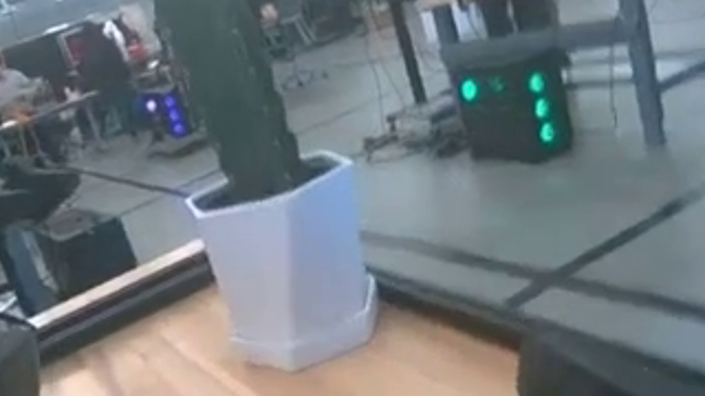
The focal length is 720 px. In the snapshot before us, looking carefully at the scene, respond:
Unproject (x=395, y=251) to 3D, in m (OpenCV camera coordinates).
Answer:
(0.155, 0.213, 2.870)

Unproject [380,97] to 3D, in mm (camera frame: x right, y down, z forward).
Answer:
(130, -539, 4084)

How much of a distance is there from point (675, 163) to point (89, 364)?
2649mm

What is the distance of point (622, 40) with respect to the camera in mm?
2956

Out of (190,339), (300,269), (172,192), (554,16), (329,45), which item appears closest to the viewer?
(300,269)

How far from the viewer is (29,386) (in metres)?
0.090

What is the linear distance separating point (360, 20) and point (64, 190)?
4.140 m

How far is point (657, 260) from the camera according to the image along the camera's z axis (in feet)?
7.565

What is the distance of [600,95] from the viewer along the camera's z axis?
12.038ft

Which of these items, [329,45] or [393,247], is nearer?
[393,247]

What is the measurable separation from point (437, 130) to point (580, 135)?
0.629 m

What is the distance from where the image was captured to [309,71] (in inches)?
178.18

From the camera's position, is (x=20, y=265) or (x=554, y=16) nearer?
(x=20, y=265)

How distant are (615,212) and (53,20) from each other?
3208mm

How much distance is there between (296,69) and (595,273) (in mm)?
2695

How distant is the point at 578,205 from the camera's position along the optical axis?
2.781m

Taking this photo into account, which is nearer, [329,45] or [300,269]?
[300,269]

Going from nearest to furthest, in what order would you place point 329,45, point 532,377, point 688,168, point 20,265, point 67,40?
point 532,377
point 20,265
point 688,168
point 67,40
point 329,45

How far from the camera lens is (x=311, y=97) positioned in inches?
169.59

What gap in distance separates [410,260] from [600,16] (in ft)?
4.083

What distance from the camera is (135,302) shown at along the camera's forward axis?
0.749m

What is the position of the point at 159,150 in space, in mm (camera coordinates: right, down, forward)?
(-1185, -293, 4351)

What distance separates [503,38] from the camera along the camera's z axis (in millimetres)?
3196
